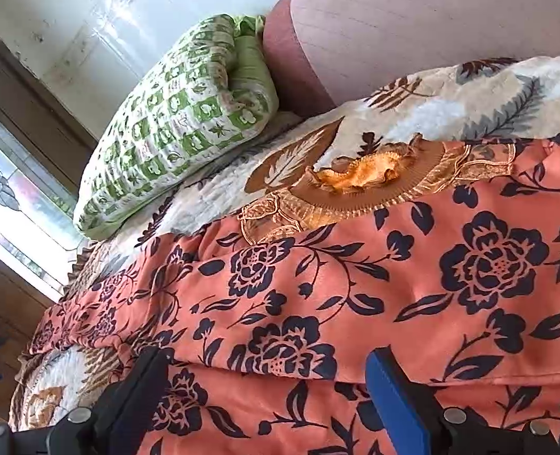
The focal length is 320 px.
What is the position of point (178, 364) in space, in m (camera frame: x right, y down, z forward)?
(-0.091, 0.123, 0.261)

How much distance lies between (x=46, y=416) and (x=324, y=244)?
45.9 cm

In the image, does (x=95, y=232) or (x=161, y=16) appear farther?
(x=161, y=16)

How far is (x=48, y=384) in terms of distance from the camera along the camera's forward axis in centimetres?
37.9

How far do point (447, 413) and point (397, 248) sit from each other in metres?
0.158

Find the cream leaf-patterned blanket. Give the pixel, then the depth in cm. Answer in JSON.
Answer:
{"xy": [492, 103], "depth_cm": 28.2}

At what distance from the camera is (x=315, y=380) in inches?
7.32

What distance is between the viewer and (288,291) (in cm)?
24.2

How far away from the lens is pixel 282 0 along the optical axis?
21.98 inches

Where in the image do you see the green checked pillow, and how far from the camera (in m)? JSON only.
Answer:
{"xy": [173, 124], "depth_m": 0.493}

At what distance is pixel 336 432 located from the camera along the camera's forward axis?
0.504 ft

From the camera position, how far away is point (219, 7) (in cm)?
70.0

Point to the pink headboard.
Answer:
(440, 9)

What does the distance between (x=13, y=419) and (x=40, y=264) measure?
0.634m

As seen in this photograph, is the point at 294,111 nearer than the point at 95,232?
Yes

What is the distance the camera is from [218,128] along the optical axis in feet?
1.571

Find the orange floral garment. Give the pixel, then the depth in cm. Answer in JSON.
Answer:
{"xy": [388, 313], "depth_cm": 18.4}

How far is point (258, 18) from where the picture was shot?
60.2cm

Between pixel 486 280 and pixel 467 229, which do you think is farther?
pixel 467 229

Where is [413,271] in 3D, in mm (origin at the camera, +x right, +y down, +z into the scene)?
(87, 27, 196)

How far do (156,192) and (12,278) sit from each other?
0.690 metres
